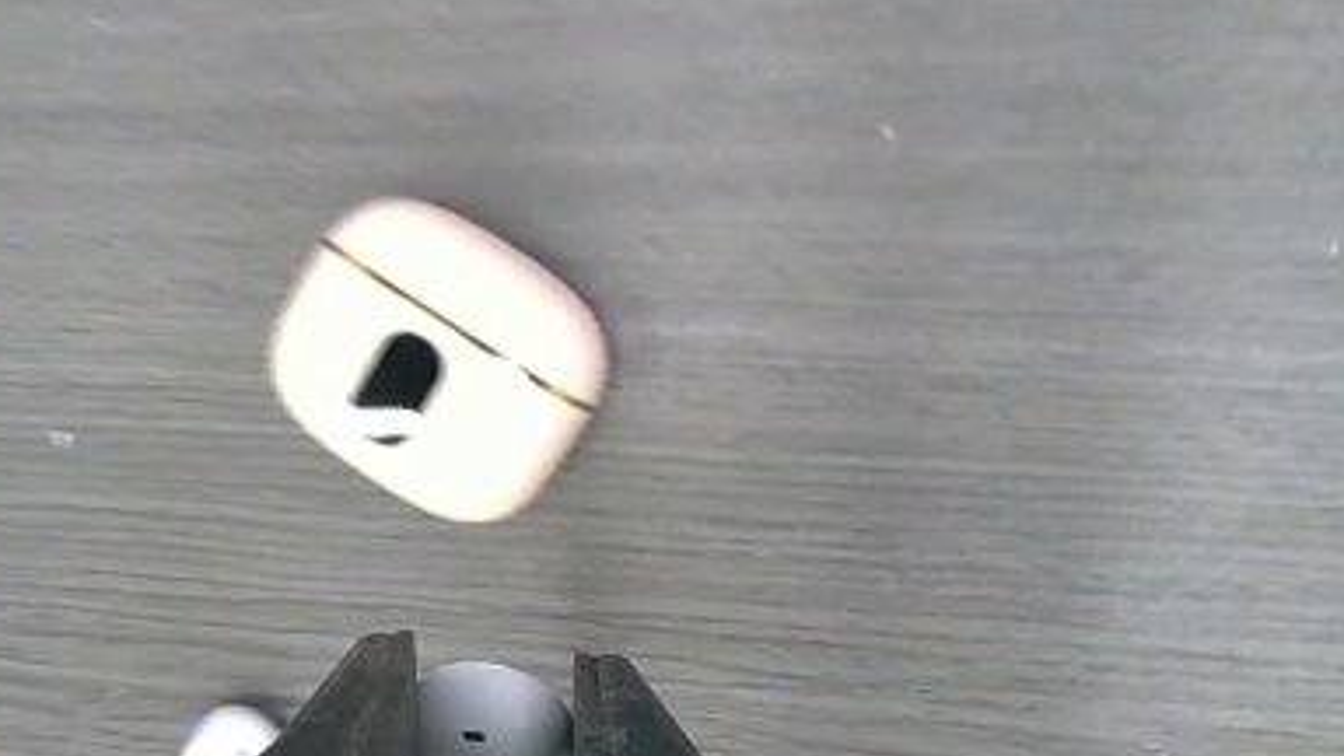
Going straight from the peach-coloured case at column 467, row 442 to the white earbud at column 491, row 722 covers eight centimetres.
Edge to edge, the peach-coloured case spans five centimetres.
